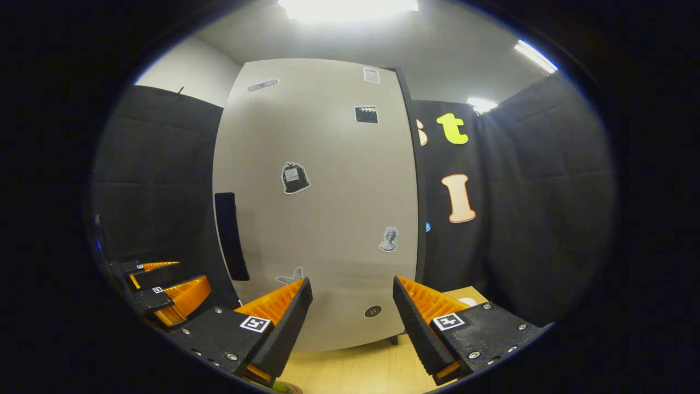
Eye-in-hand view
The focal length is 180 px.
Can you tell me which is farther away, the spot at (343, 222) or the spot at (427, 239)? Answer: The spot at (427, 239)
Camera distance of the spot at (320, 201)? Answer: ~24.2 cm
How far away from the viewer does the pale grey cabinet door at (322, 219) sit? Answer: ~24.4 cm
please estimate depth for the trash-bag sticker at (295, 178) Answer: ~22.9 cm
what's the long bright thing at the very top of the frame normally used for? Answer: It's a ceiling light, used to light up the room.
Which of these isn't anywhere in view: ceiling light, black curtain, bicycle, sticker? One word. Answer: Bicycle
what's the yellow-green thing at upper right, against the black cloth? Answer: It's a cut-out letter t.
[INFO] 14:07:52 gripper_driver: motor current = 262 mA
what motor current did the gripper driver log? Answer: The gripper driver logged a motor current of 262 mA.
